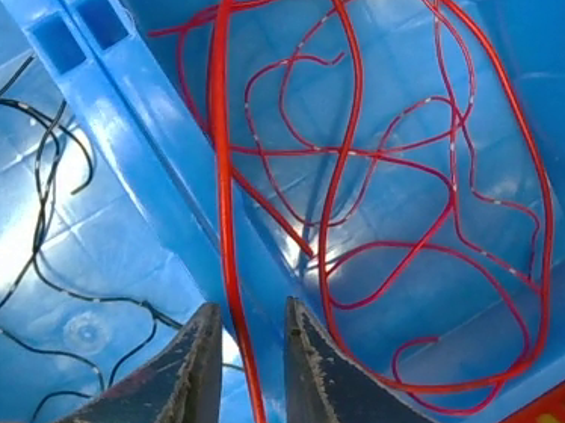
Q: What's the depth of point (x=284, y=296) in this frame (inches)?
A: 5.9 in
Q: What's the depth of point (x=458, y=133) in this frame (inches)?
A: 10.5 in
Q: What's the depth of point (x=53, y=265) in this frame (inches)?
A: 9.6 in
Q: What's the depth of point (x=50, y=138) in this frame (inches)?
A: 9.2 in
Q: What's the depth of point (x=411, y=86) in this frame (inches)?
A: 10.2 in
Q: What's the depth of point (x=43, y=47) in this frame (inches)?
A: 5.1 in
